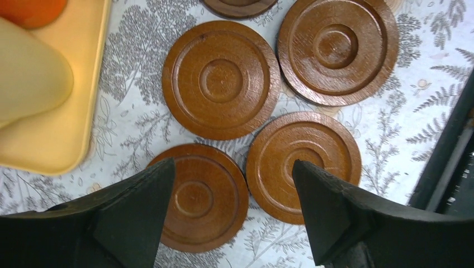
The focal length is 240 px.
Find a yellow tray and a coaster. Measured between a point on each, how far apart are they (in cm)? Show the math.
Yellow tray: at (44, 139), depth: about 23.6 cm
Coaster: at (305, 136), depth: about 22.6 cm
Offset across the image: about 25.5 cm
Depth offset = 23.6 - 22.6 = 1.0 cm
Straight-line distance = sqrt(offset across the image^2 + depth offset^2) = sqrt(25.5^2 + 1.0^2) = 25.5 cm
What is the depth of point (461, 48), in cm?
22.4
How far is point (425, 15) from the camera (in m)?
0.22
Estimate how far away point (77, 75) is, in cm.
22.9
